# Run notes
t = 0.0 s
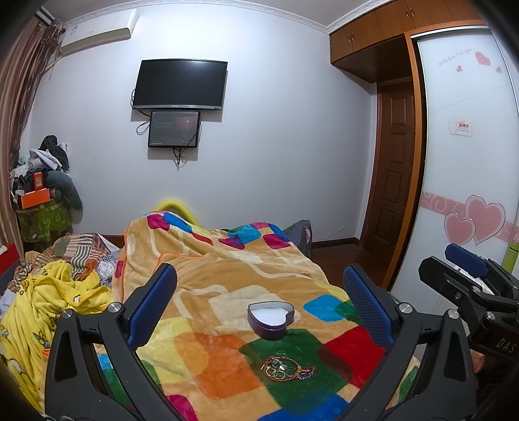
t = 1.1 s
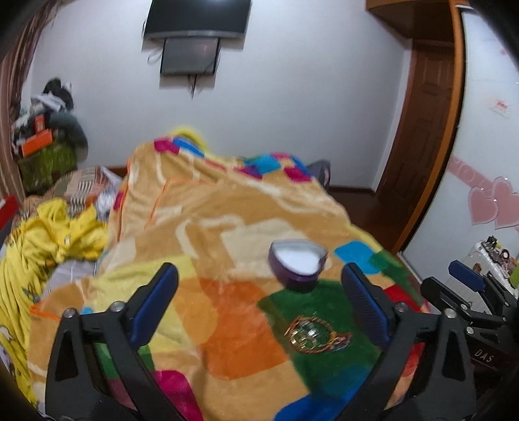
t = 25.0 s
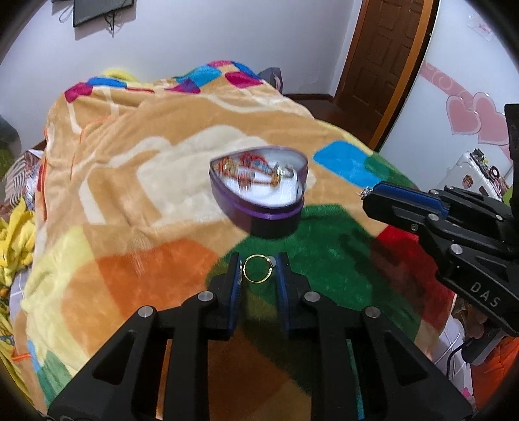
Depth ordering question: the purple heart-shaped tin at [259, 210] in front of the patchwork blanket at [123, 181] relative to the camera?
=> yes
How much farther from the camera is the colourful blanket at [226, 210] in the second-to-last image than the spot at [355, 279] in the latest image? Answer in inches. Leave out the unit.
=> 11.1
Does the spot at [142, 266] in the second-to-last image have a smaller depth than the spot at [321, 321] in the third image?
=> no
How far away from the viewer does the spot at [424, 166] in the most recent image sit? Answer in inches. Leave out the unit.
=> 32.4
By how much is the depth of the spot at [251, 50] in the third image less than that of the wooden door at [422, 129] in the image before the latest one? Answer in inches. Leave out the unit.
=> 7.2
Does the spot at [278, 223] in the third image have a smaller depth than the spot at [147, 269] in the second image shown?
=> yes
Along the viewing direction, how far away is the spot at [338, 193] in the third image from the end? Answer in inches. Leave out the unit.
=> 80.8
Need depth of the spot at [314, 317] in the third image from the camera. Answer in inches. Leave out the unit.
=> 2.7
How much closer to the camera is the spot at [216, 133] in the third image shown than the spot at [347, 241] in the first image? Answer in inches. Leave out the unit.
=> 79.8
